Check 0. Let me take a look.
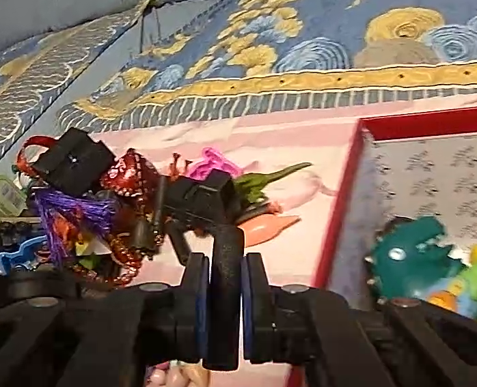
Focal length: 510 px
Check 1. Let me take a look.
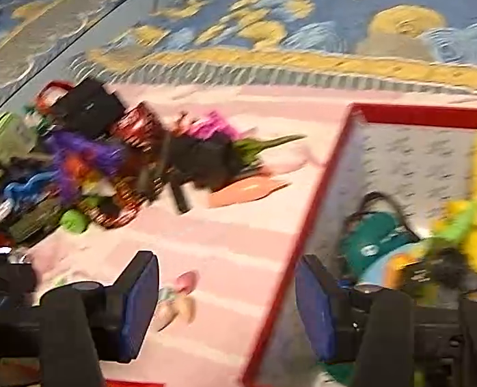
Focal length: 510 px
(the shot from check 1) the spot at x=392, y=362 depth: 0.072 meters
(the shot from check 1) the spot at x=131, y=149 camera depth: 0.441 meters
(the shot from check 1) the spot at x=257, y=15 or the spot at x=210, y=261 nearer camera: The spot at x=210, y=261
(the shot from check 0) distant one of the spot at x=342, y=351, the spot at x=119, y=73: The spot at x=119, y=73
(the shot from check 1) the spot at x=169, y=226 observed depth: 0.416 meters
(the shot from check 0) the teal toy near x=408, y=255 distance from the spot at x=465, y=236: 0.073 meters
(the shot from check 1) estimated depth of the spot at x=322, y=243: 0.261 meters
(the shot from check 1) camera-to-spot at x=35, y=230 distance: 0.434 meters
